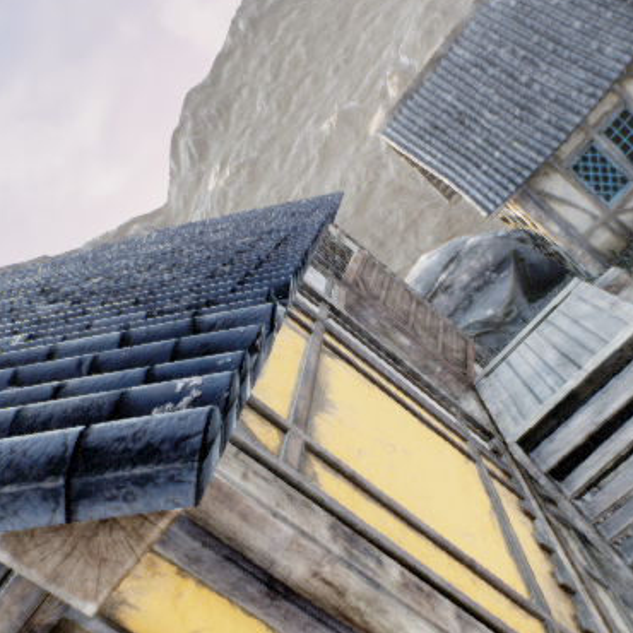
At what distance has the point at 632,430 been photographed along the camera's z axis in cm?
479

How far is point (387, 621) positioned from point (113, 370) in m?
1.50

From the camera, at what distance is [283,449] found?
2463 millimetres

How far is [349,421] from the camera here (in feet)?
11.0

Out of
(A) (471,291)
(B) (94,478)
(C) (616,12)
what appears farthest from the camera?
(A) (471,291)

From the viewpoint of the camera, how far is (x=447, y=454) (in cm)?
421

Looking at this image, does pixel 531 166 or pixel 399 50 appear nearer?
pixel 531 166

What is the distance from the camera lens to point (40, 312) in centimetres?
270

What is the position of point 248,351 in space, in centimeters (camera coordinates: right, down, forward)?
(-18, 10, 143)

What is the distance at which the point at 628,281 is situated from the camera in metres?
6.39

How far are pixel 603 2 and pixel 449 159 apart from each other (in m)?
4.02

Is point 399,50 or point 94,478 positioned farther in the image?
point 399,50

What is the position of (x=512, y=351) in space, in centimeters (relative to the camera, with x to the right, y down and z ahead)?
(245, 48, 690)

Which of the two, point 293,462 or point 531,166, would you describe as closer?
point 293,462

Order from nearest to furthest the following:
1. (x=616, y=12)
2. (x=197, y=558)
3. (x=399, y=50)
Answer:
1. (x=197, y=558)
2. (x=616, y=12)
3. (x=399, y=50)

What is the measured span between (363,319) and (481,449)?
2.46m

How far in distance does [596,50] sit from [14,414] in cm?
1348

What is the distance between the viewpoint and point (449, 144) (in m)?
13.2

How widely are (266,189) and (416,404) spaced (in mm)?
76831

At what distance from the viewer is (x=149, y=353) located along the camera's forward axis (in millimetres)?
1482

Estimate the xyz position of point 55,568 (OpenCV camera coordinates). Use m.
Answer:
(-0.49, 0.48, 0.98)

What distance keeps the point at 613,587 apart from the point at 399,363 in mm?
2669

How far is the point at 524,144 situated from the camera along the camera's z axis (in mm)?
12086
